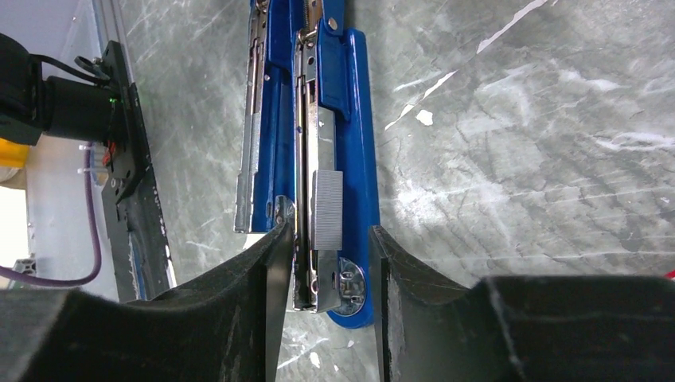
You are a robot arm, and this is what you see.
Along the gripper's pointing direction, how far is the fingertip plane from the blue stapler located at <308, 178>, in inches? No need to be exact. 1 in
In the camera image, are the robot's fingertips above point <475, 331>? yes
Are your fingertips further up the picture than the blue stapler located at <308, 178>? no
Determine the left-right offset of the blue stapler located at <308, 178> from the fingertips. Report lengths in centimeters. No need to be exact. 1 cm left
